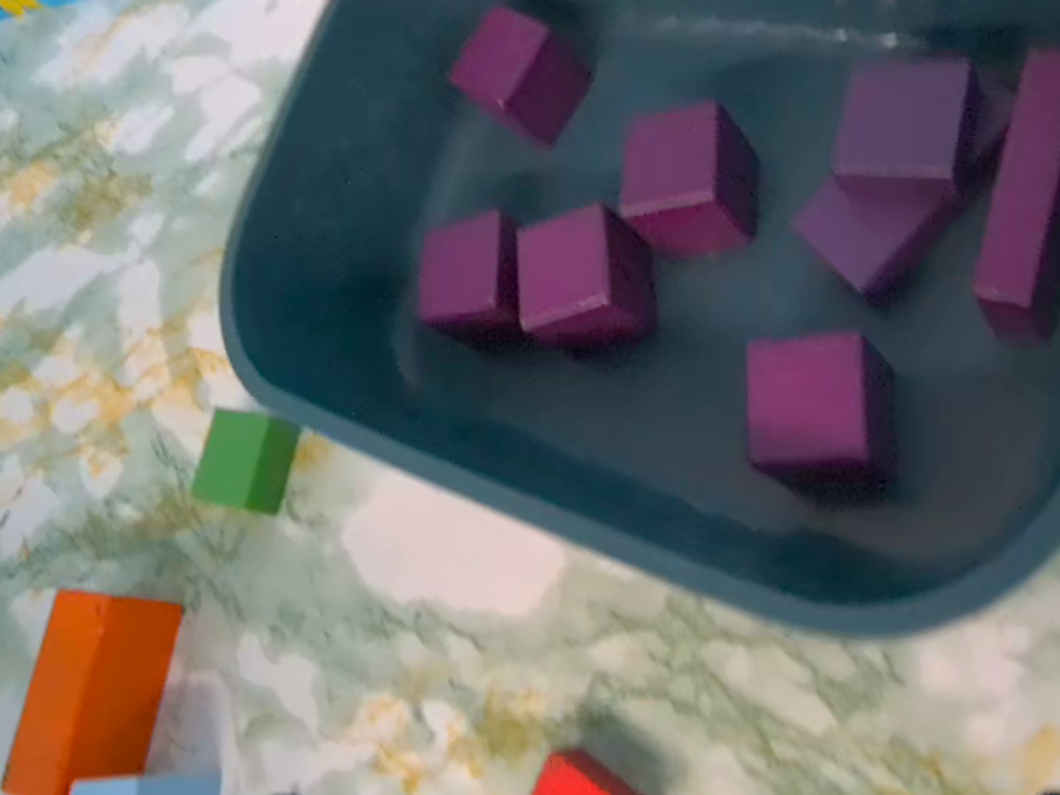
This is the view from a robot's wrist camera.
If the small dark purple wooden block at (465, 294) and the purple cube at (688, 197) were packed into a tray keeping their left-to-right order from the photo, which end would the small dark purple wooden block at (465, 294) go in, right or left? Answer in JSON.
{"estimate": "left"}

If a vertical line is drawn on the image halfway between the small dark purple wooden block at (465, 294) and the purple cube at (688, 197), is the small dark purple wooden block at (465, 294) to its left or right? Answer in JSON.
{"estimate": "left"}

